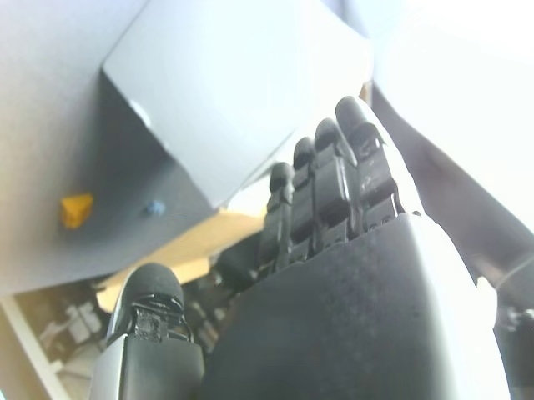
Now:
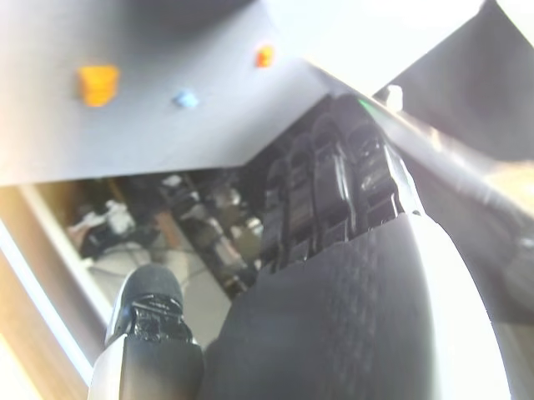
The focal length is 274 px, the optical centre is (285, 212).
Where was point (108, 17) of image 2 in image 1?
[85, 164]
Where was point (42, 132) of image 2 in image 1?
[24, 251]
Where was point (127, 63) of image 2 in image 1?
[101, 191]
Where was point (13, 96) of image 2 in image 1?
[3, 228]
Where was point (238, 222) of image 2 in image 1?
[221, 303]
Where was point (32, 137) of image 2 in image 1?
[15, 256]
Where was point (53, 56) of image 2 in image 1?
[40, 196]
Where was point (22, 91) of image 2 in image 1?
[10, 223]
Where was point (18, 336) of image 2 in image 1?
out of view
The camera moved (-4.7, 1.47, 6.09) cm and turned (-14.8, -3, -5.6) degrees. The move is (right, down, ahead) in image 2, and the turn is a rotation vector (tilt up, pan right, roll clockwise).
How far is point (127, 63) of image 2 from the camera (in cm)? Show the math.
In image 1: (101, 191)
Lens distortion: small
With the camera's turn undone = (101, 191) rotated by (14.8, 3, 5.6) degrees = (117, 101)
Shift in y = 101 - 63 = 38 px
Pixels from centre = 101 - 212 = -111 px
Depth = (focal length × move down - pixels from centre × move ahead) / shift = (274 × 1.47 - (-111) × 6.09) / 38 = (402.78 - (-675.99)) / 38 = 1078.77 / 38 = 28.4 cm
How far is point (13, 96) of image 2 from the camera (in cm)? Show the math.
In image 1: (3, 228)
Lens distortion: too large to triangulate
Depth by eye ≈ 23.2 cm
